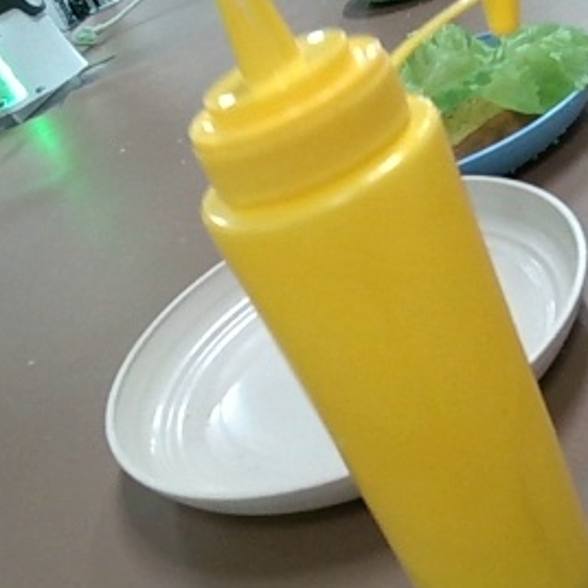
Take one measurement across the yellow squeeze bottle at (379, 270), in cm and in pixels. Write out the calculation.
Real size ≈ 4.4 cm
Opposite edges: (271, 333), (475, 216)
Size in the image = √((475 - 271)² + (333 - 216)²) = 235 px
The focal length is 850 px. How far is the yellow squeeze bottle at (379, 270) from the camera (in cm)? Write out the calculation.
Distance from the camera = focal length × real size / size in the image = 850 × 4.4 / 235 = 15.9 cm
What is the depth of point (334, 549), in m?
0.271
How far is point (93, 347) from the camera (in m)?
0.458
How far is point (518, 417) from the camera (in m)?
0.175
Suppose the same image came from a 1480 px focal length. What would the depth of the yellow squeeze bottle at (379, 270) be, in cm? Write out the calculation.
Distance from the camera = focal length × real size / size in the image = 1480 × 4.4 / 235 = 27.7 cm
